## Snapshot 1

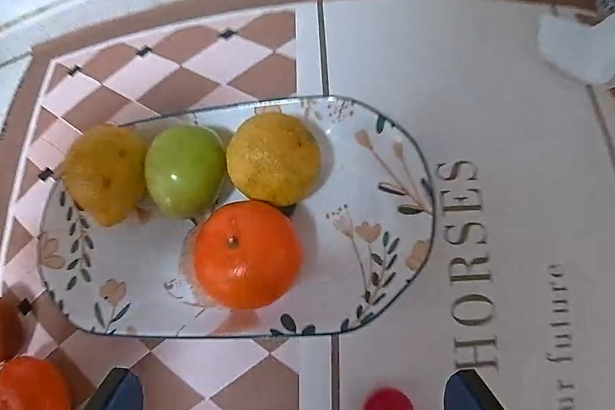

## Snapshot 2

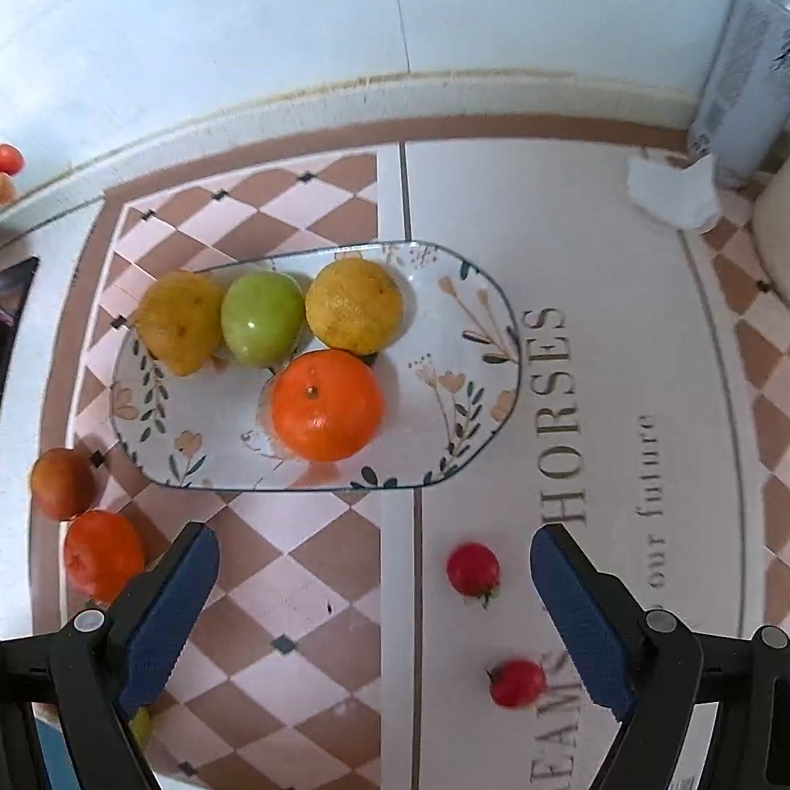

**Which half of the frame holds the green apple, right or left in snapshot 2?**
Left

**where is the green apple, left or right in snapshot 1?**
Left

